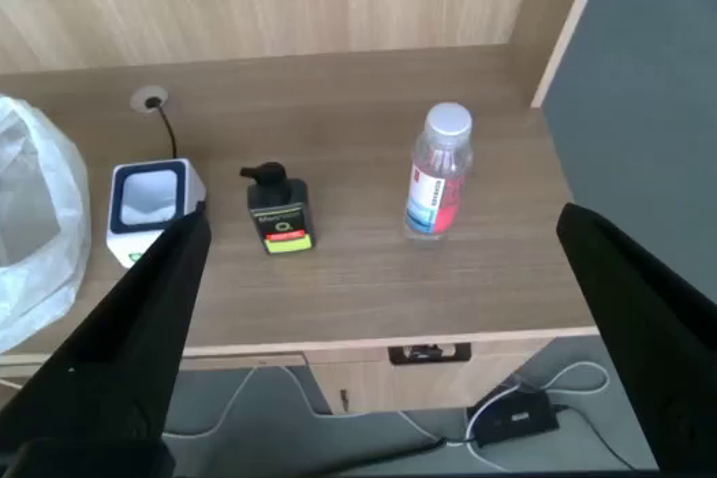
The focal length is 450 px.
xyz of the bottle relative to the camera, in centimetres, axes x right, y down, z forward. (8.8, -8.4, 41.0)
